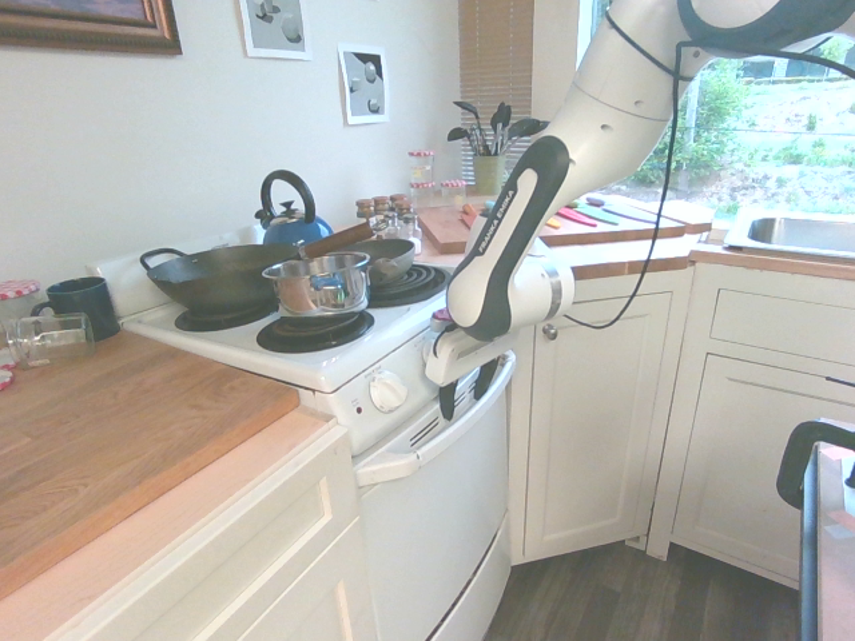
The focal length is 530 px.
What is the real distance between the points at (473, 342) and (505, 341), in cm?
9.6
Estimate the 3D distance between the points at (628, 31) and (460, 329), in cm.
43.2
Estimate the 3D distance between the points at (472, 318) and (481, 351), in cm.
20.1
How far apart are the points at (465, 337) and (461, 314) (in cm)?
13.2
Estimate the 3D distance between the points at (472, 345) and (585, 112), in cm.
38.0
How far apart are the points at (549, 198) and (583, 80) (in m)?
0.12
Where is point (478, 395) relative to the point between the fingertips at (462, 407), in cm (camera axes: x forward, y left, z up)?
2.2, -3.0, 1.8
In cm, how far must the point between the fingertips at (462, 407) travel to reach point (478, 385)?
5.0
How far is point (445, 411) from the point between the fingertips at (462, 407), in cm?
5.2
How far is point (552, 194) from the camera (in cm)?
55.5
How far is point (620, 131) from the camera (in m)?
0.53
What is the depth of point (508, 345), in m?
0.89
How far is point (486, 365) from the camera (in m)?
0.90
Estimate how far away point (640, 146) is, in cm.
54.7
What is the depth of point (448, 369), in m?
0.78
